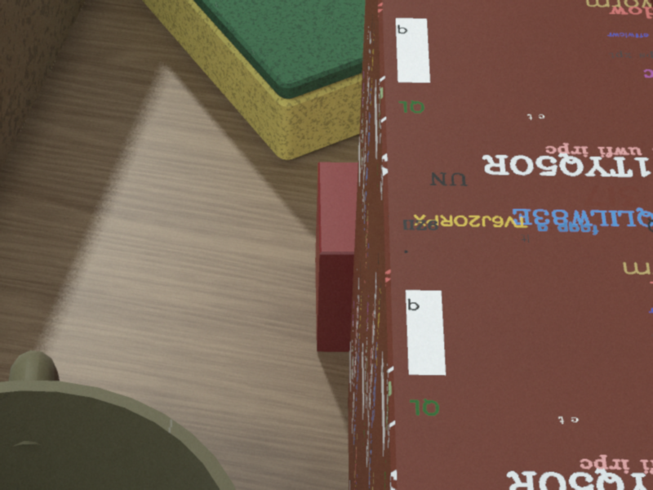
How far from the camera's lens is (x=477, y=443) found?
335 mm

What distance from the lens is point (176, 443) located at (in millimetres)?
442

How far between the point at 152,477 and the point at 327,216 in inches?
5.65

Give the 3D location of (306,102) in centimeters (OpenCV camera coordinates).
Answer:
(-0.6, -4.2, 64.3)

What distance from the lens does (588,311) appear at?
35.6 cm

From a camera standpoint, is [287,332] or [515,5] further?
[287,332]

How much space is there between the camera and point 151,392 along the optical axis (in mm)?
588

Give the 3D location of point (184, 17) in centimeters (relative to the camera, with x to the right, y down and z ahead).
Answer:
(-4.5, -7.1, 68.3)

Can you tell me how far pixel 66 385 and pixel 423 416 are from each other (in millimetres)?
131

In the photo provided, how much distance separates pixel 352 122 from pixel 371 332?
0.245 metres

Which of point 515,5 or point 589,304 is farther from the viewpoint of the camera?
point 515,5

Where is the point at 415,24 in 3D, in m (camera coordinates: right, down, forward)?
(0.017, -0.041, 0.410)

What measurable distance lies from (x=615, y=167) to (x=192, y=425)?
22.4cm

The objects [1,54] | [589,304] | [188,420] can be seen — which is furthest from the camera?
[1,54]

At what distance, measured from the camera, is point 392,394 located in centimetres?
34.3

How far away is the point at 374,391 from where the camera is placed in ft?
1.322

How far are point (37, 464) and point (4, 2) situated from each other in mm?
202

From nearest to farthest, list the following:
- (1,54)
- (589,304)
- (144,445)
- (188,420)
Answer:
(589,304), (144,445), (188,420), (1,54)

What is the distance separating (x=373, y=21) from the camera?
439mm

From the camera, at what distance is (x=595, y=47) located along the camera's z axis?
0.406 m

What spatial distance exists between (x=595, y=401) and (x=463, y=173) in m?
0.056

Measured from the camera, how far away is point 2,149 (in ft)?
2.127
